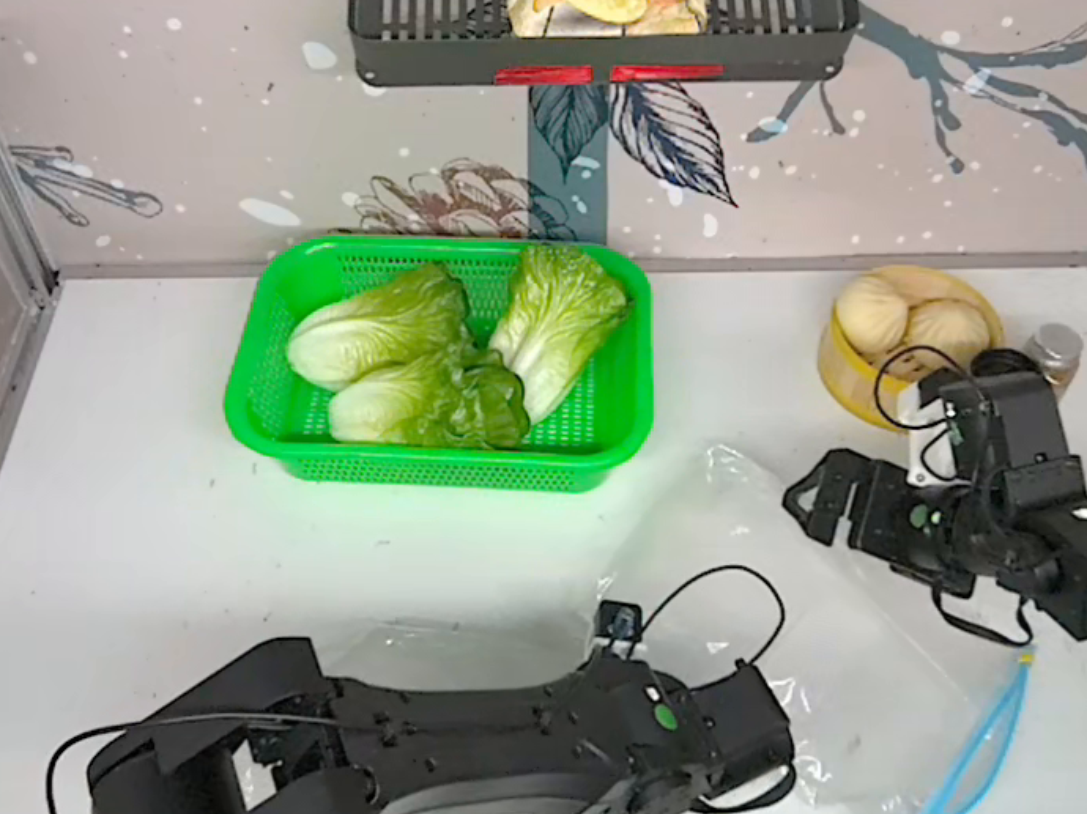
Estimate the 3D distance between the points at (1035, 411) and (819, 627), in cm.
33.5
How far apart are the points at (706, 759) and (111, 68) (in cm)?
84.6
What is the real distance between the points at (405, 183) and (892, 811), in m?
0.758
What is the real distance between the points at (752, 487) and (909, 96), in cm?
44.2
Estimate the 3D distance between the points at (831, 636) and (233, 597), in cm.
51.0
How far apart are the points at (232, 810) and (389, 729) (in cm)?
7.6
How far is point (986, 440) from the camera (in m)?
0.694
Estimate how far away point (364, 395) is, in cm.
100.8
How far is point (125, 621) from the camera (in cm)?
97.8
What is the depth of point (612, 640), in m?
0.776
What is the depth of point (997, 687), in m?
0.872
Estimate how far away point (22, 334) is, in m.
1.253
